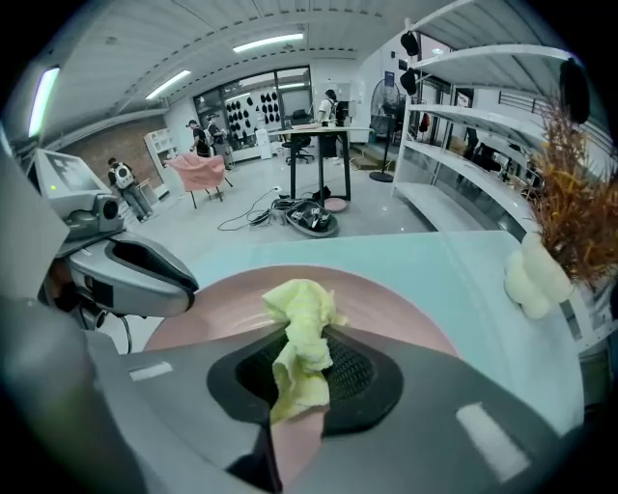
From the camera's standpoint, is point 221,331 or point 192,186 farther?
point 192,186

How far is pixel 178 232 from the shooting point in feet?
5.152

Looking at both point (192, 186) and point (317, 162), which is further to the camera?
point (317, 162)

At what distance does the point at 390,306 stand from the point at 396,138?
4799mm

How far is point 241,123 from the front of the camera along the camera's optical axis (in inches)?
126.84

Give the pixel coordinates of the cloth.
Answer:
(301, 328)

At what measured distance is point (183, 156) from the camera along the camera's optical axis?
5.467 ft

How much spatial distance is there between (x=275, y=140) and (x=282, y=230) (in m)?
3.890

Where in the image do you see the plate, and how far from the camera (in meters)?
(400, 310), 0.089 meters

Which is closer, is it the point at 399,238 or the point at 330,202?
the point at 399,238

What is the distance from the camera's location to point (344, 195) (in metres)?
1.529

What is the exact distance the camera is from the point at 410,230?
1150 millimetres

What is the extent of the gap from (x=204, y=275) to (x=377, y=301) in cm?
19.7

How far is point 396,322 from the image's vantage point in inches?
3.54

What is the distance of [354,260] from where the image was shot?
157mm

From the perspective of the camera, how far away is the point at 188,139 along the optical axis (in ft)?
9.111

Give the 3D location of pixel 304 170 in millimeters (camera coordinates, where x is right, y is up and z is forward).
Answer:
(-34, 1474, 2483)

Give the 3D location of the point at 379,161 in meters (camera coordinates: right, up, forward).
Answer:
(1.262, 1.541, 2.146)

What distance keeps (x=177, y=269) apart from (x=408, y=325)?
0.614 feet
